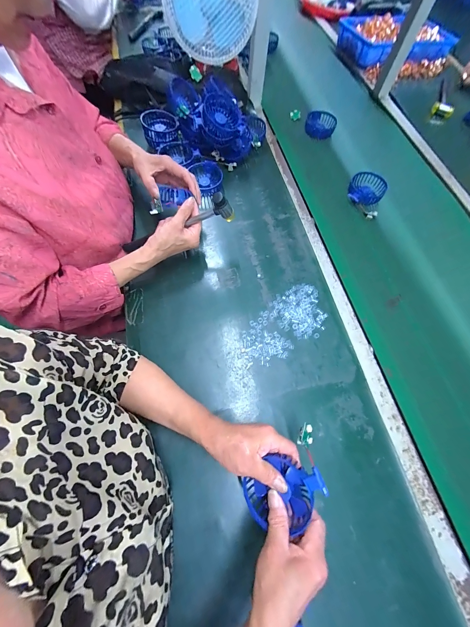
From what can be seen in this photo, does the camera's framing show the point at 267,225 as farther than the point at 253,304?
Yes

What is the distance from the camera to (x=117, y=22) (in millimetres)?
887

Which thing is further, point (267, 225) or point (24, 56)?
point (267, 225)

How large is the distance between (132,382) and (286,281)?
0.345 meters

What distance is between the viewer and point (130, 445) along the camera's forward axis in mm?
274

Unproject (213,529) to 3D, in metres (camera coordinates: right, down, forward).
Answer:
(-0.030, 0.304, 0.345)

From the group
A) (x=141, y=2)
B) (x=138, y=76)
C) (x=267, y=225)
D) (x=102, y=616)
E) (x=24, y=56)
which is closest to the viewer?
(x=102, y=616)

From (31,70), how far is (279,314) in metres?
0.525

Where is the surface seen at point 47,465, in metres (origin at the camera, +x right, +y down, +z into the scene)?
(-0.153, 0.124, 0.200)

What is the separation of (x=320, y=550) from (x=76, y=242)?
0.539 meters

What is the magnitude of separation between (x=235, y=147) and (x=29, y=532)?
739 millimetres

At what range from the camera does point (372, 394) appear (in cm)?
43.7

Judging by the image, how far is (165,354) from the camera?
1.513 feet

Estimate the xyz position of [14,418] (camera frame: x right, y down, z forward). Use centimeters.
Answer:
(-17.5, 8.4, 19.5)

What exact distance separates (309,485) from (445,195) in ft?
2.626

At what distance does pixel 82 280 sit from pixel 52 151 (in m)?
0.192

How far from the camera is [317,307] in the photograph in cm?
48.8

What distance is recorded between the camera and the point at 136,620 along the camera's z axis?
210mm

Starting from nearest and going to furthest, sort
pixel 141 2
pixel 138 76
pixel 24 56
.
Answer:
pixel 24 56 → pixel 138 76 → pixel 141 2

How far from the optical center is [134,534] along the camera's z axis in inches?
9.09

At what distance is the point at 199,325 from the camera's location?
18.73 inches

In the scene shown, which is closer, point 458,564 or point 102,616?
point 102,616

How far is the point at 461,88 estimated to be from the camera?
2.678ft
